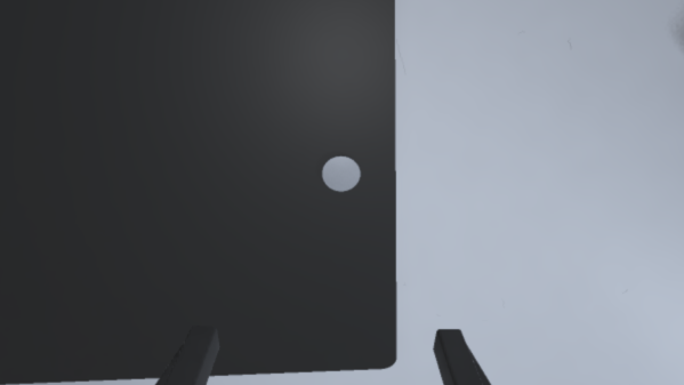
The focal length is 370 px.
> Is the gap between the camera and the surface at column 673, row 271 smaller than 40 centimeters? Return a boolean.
True
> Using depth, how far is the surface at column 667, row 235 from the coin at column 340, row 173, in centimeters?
About 21.4 centimeters apart.
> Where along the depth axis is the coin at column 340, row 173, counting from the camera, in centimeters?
It's about 21.7 centimeters away.
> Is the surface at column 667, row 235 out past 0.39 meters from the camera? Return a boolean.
False
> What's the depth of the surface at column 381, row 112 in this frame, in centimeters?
20.3 centimeters, roughly.
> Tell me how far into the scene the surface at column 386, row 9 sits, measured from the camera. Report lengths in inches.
Depth: 7.1 inches.
